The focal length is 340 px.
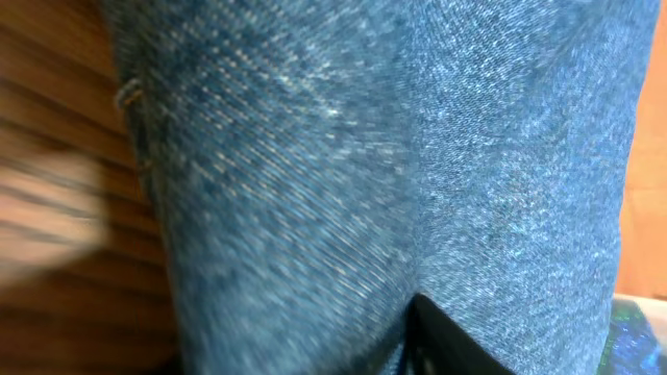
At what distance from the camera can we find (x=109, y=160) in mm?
73

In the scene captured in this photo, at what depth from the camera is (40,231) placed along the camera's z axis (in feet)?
0.22

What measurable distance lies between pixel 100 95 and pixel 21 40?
0.01 meters

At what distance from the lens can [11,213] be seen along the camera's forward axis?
64 millimetres

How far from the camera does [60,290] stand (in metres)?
0.07

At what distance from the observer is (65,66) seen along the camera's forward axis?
6.8cm

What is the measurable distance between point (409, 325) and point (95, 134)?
82 mm

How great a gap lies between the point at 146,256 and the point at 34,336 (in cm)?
2.4

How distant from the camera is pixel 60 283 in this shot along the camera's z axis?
0.07 m

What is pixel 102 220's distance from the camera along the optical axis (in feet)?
0.24

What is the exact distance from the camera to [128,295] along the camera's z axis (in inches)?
3.02

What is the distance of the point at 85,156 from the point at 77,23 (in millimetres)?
27

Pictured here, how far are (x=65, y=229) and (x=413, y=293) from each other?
7.6 cm

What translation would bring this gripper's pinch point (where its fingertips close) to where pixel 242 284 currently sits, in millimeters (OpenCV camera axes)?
(-14, -18, -39)

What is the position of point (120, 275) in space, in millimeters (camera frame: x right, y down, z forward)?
(-48, 20, 76)

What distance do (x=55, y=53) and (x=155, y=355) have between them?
7.0 centimetres

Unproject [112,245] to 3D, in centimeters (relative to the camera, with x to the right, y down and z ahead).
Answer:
(-4.9, 1.3, 7.4)

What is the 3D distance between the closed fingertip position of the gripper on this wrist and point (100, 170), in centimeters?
6.6

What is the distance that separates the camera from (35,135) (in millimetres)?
65

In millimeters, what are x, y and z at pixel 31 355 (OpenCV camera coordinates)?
(-60, 33, 66)
